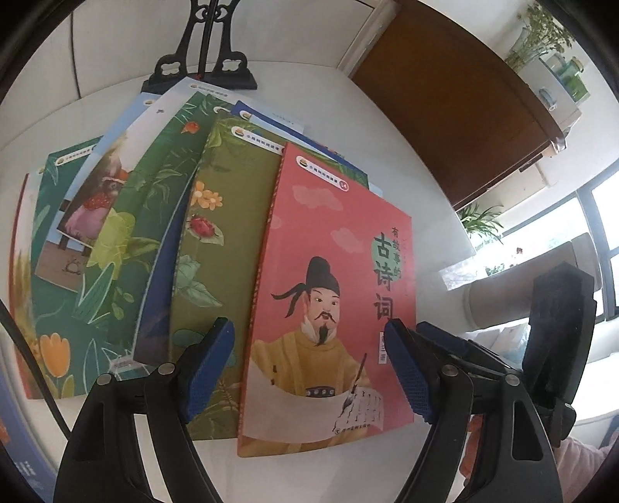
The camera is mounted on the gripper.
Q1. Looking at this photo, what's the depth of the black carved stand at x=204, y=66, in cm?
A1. 19.9 cm

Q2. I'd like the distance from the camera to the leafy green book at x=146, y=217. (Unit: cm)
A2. 12.1 cm

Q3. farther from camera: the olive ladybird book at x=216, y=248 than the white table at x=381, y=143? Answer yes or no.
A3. No

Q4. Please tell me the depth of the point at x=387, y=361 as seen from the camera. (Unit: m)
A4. 0.172 m

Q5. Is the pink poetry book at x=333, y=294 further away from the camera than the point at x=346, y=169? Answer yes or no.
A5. No

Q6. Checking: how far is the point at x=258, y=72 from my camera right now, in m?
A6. 0.275 m

